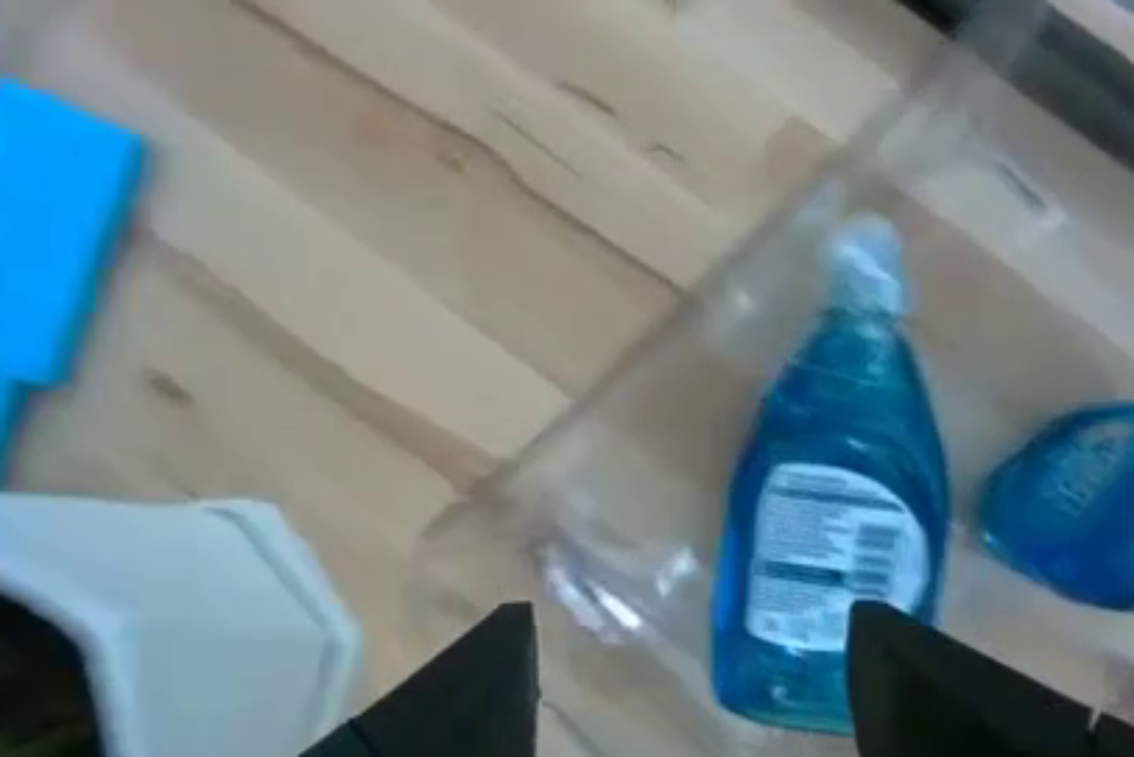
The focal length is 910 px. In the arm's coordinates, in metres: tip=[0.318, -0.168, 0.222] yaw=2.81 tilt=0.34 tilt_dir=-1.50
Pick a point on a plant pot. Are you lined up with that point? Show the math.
Plant pot: at (104, 629)
Going straight down, the gripper lands at: (739, 524)
Error right in the picture ~ -0.152 m
Error up in the picture ~ -0.020 m
Picture right, in the arm's axes = (cos(yaw), sin(yaw)) = (cos(2.81), sin(2.81)) = (-0.946, 0.326)
Picture up, in the arm's axes = (-sin(yaw), cos(yaw)) = (-0.326, -0.946)
Move = error right * picture right + error up * picture up = -0.152 * (-0.946, 0.326) + (-0.020) * (-0.326, -0.946) = (0.150, -0.031) m
Target = tip + move = (0.318, -0.168) + (0.150, -0.031) = (0.468, -0.199) m
Length of the move = sqrt(0.150**2 + (-0.031)**2) = 0.153 m
Lined up (within 0.02 m)? 0.153 >= 0.02, so no
